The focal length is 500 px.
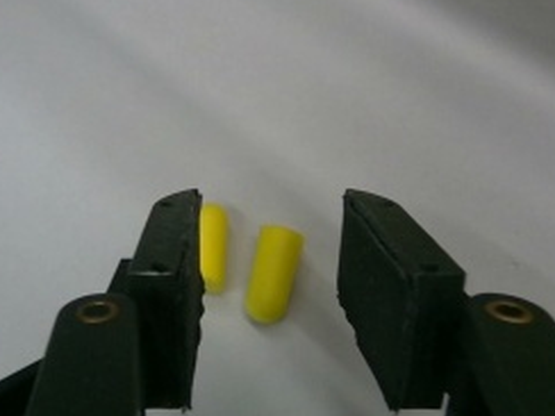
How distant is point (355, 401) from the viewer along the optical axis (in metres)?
0.123

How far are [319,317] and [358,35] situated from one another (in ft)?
0.321

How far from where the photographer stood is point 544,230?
14.0 centimetres

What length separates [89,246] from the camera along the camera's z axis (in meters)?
0.141

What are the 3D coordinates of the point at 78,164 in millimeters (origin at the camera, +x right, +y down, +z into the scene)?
(-64, -14, 153)

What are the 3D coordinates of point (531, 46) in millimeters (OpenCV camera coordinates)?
(81, -52, 167)

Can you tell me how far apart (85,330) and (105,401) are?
0.014 metres

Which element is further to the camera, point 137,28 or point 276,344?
point 137,28

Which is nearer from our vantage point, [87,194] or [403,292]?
[403,292]

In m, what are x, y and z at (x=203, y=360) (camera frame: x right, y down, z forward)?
(-0.019, 0.039, 0.127)

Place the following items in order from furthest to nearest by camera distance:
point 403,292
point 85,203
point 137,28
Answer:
point 137,28 > point 85,203 > point 403,292

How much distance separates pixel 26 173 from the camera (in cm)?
15.2

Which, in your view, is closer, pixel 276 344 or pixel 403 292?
pixel 403 292

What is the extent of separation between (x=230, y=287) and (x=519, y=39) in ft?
0.406

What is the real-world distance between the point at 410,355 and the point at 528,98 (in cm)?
11.4

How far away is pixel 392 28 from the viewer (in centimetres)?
17.2

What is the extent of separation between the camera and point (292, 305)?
0.436ft

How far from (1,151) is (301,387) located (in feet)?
0.398

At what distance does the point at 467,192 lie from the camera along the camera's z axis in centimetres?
14.5

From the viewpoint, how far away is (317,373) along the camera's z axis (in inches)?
4.94

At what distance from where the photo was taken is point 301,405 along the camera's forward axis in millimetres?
122

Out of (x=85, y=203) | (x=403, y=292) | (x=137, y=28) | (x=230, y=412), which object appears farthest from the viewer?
(x=137, y=28)

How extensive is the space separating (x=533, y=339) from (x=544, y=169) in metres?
0.096
